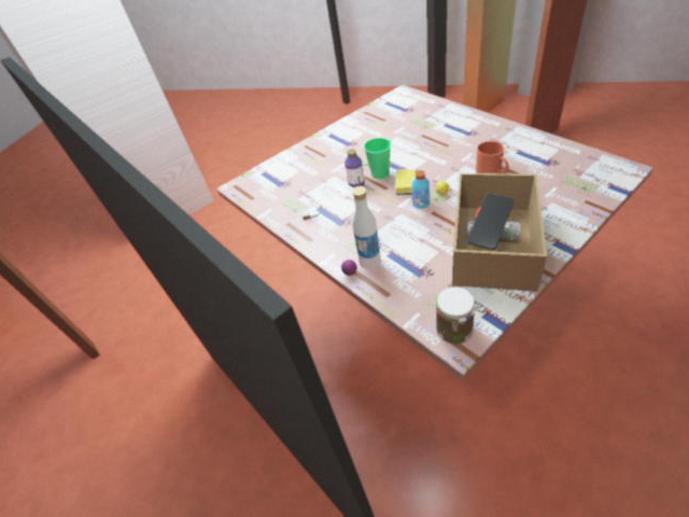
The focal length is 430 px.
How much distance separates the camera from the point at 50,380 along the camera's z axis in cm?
190.8

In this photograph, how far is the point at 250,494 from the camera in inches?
56.91

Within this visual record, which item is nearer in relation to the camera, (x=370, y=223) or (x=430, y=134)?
(x=370, y=223)

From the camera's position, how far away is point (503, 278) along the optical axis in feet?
3.191

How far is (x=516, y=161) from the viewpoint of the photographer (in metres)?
1.341

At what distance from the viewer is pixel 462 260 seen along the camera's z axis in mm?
961

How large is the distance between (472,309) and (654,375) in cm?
111.8

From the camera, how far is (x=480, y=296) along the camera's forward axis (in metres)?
0.996

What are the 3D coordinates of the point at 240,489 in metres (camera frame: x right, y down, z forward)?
(-0.343, 0.771, 1.463)

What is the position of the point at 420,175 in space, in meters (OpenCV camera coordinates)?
(0.214, -0.233, 1.184)

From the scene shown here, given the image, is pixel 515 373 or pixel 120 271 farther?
pixel 120 271

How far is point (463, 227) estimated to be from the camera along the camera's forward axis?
1.162m

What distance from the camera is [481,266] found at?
96.1 cm

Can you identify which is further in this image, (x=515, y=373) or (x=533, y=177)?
(x=515, y=373)

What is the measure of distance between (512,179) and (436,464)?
95.3 cm

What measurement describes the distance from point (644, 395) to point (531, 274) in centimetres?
92.2

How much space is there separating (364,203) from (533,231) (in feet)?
1.451

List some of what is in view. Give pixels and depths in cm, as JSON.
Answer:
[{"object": "mug", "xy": [490, 161], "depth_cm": 125.5}, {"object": "sponge", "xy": [404, 181], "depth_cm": 130.2}, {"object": "bottle", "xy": [354, 169], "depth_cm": 131.8}]
